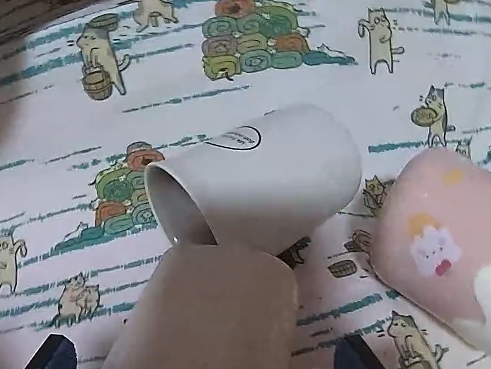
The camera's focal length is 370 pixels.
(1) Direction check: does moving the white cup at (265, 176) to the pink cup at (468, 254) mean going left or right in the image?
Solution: right
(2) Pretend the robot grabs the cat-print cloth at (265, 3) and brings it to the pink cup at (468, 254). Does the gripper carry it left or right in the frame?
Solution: right
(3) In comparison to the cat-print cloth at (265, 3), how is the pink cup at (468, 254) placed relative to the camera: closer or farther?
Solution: closer
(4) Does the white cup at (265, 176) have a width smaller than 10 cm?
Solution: yep
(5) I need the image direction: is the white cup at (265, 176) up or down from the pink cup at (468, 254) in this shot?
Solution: up
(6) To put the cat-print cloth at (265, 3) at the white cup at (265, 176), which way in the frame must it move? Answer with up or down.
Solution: down
